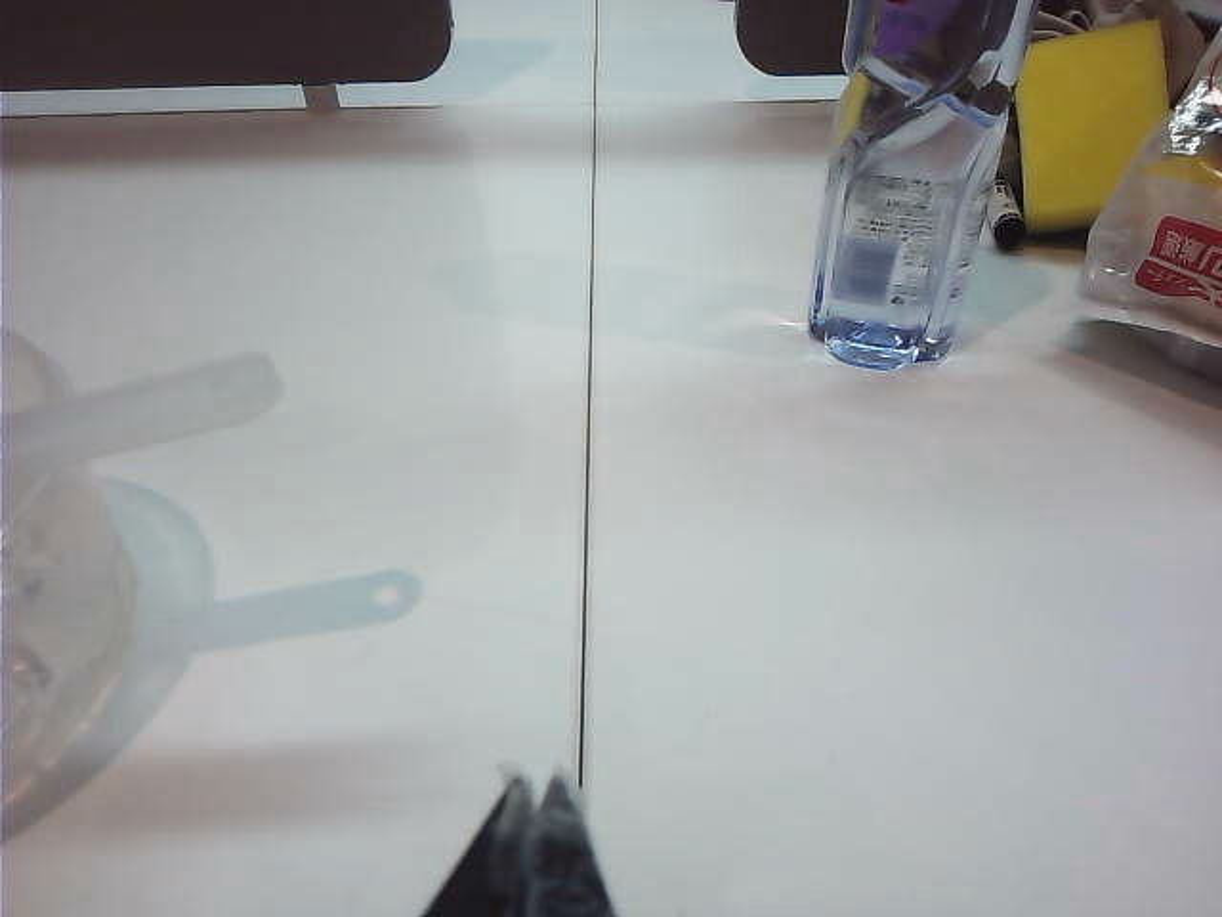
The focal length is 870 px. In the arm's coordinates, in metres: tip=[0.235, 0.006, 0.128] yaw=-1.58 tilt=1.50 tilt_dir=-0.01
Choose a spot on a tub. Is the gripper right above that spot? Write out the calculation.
Tub: pixel (39, 631)
Spot straight below the gripper: below the picture
Error right in the picture ≈ -0.164 m
Error up in the picture ≈ 0.116 m
Picture right, in the arm's axes = (cos(yaw), sin(yaw)) = (cos(-1.58), sin(-1.58)) = (-0.009, -1.000)
Picture up, in the arm's axes = (-sin(yaw), cos(yaw)) = (1.000, -0.009)
Move = error right × picture right + error up × picture up = -0.164 × (-0.009, -1.000) + 0.116 × (1.000, -0.009) = (0.117, 0.163) m
Goal = tip + move = (0.235, 0.006) + (0.117, 0.163) = (0.352, 0.169) m
Length of the move = √(0.117² + 0.163²) = 0.201 m
Lined up (within 0.02 m)? 0.201 ≥ 0.02, so no
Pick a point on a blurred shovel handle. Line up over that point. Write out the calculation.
Blurred shovel handle: pixel (144, 409)
Spot straight below the gripper: below the picture
Error right in the picture ≈ -0.189 m
Error up in the picture ≈ 0.234 m
Picture right, in the arm's axes = (cos(yaw), sin(yaw)) = (cos(-1.58), sin(-1.58)) = (-0.009, -1.000)
Picture up, in the arm's axes = (-sin(yaw), cos(yaw)) = (1.000, -0.009)
Move = error right × picture right + error up × picture up = -0.189 × (-0.009, -1.000) + 0.234 × (1.000, -0.009) = (0.236, 0.187) m
Goal = tip + move = (0.235, 0.006) + (0.236, 0.187) = (0.471, 0.193) m
Length of the move = √(0.236² + 0.187²) = 0.301 m
Lined up before the move (within 0.02 m)? 0.301 ≥ 0.02, so no
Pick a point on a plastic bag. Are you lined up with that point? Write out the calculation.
Plastic bag: pixel (1165, 241)
Spot straight below the gripper: below the picture
Error right in the picture ≈ 0.215 m
Error up in the picture ≈ 0.276 m
Picture right, in the arm's axes = (cos(yaw), sin(yaw)) = (cos(-1.58), sin(-1.58)) = (-0.009, -1.000)
Picture up, in the arm's axes = (-sin(yaw), cos(yaw)) = (1.000, -0.009)
Move = error right × picture right + error up × picture up = 0.215 × (-0.009, -1.000) + 0.276 × (1.000, -0.009) = (0.274, -0.217) m
Goal = tip + move = (0.235, 0.006) + (0.274, -0.217) = (0.509, -0.211) m
Length of the move = √(0.274² + (-0.217)²) = 0.350 m
Lined up (within 0.02 m)? 0.350 ≥ 0.02, so no
